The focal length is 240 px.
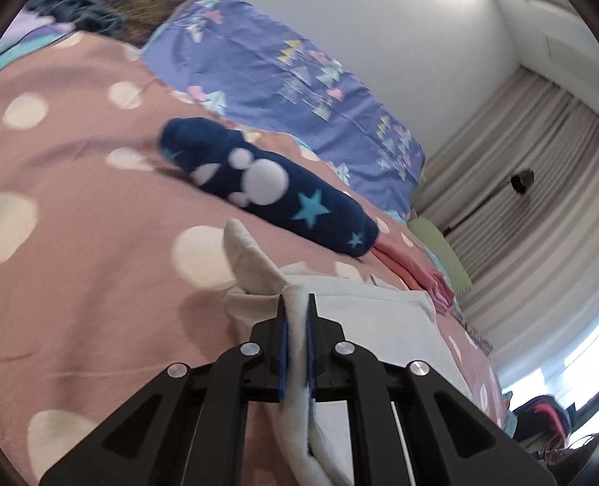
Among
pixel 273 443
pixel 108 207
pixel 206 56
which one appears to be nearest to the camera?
pixel 273 443

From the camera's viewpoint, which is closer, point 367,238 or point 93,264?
point 93,264

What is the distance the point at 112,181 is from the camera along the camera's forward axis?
186 millimetres

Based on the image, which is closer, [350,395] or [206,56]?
[350,395]

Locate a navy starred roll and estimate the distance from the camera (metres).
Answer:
[270, 186], 0.322 metres

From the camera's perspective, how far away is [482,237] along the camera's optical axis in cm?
116.1

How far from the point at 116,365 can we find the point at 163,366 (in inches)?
1.14

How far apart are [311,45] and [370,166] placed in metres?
0.640

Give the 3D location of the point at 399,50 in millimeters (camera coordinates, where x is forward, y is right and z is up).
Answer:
(918, 547, 1053)

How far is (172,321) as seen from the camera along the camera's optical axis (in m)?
0.130

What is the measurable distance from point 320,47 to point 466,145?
127.2 cm

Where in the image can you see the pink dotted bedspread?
(85, 241)

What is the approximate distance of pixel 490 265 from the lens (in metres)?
1.101

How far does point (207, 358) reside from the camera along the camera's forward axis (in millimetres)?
129

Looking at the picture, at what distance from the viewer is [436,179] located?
1530 millimetres

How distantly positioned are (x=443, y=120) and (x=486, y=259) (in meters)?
0.991

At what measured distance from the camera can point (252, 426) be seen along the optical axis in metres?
0.110

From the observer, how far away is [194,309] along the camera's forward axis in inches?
5.79

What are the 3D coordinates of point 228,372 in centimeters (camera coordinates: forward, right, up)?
(6.5, -2.2, -4.0)
